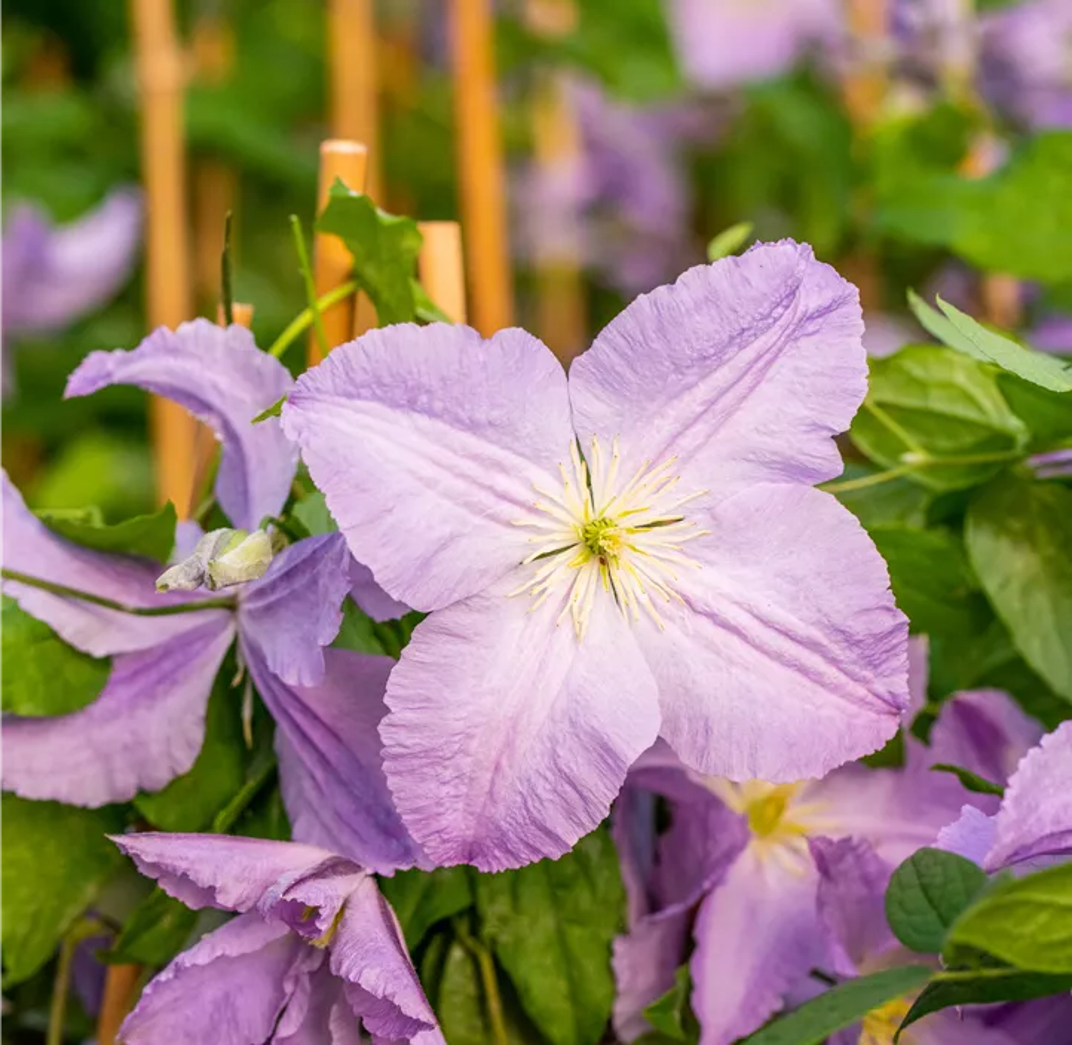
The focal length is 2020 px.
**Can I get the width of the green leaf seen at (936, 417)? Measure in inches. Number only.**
1.0

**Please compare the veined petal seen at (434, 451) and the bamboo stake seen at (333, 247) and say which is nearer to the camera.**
veined petal

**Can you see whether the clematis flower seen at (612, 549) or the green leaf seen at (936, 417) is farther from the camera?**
green leaf

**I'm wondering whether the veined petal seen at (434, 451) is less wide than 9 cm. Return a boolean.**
True

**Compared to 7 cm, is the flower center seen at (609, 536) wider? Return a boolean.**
False

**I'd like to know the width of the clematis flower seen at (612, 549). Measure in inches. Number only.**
3.5

